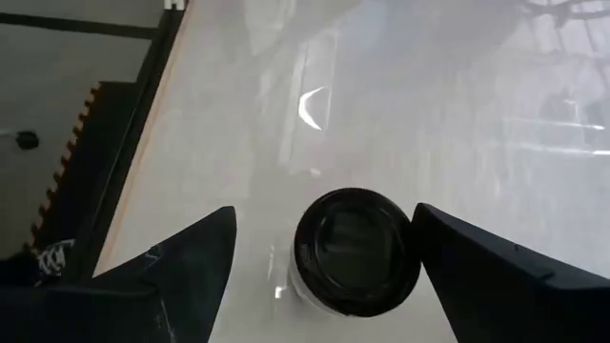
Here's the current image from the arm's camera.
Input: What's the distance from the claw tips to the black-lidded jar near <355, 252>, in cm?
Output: 1.4 cm
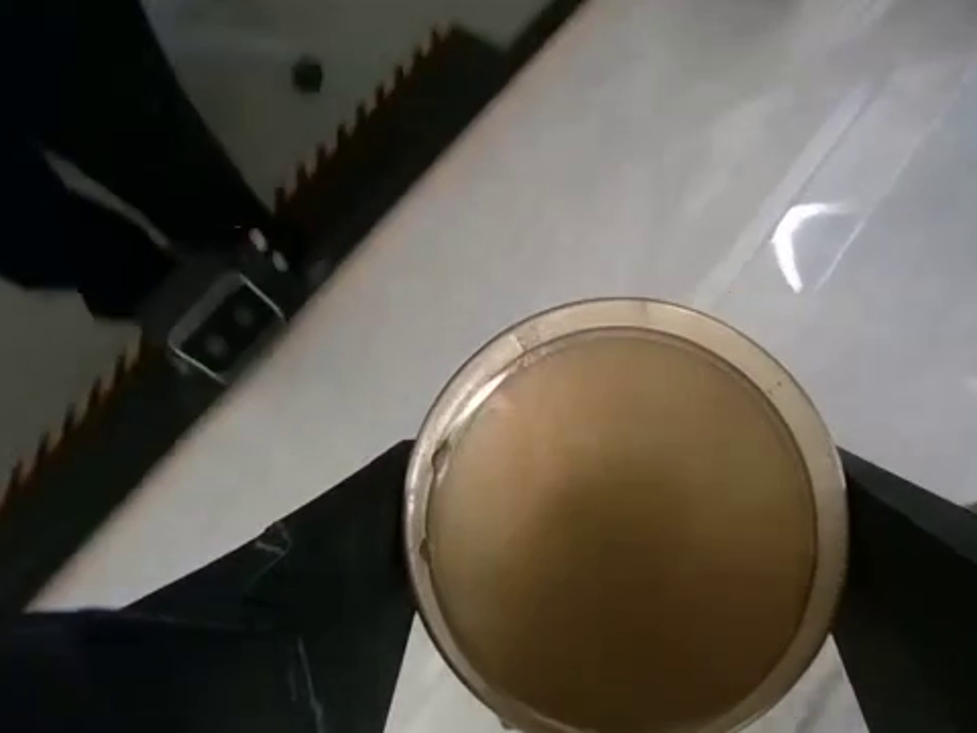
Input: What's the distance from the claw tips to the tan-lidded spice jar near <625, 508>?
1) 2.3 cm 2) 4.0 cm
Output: 1
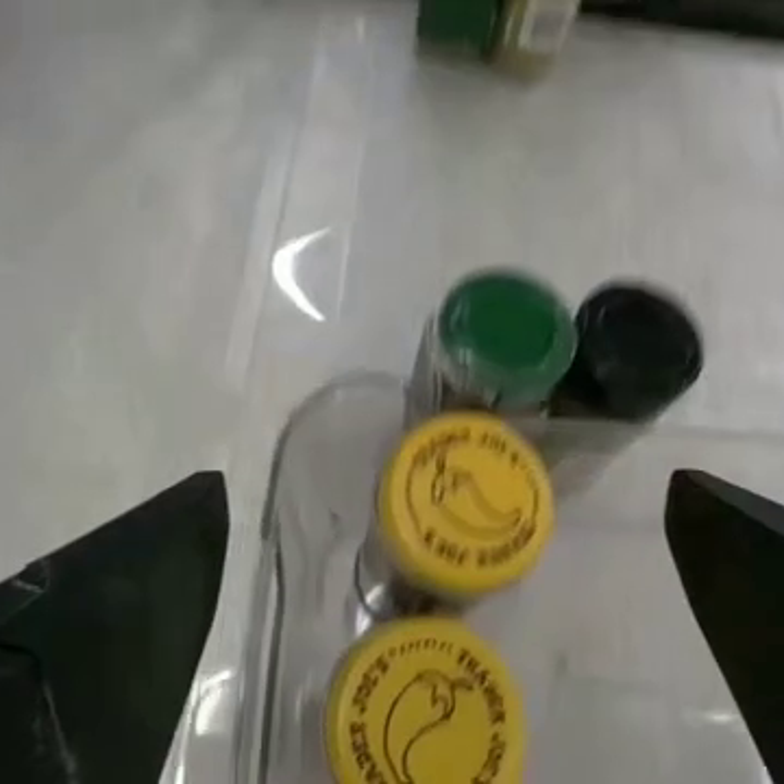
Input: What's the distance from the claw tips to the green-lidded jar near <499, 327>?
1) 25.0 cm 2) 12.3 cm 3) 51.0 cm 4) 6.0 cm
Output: 2
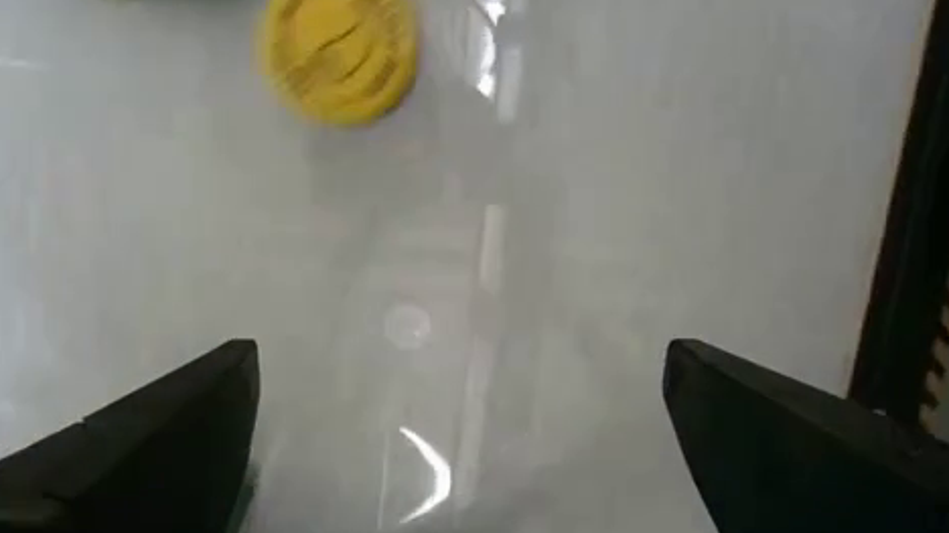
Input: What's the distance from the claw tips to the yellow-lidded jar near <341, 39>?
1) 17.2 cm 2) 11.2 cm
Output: 2
